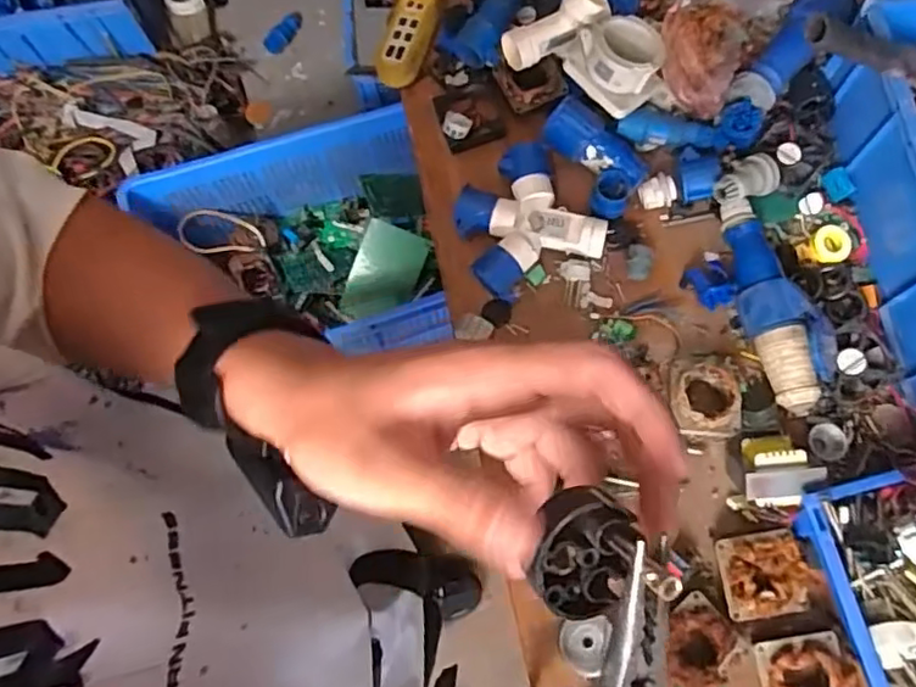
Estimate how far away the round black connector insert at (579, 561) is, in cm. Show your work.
Edges: (585, 485), (585, 619)
Physical span ~ 4.1 cm
Span in the image = 619 - 485 = 134 px
Focal length ~ 700 px
Distance from the camera = focal length * physical span / span in the image = 700 * 4.1 / 134 = 21.4 cm
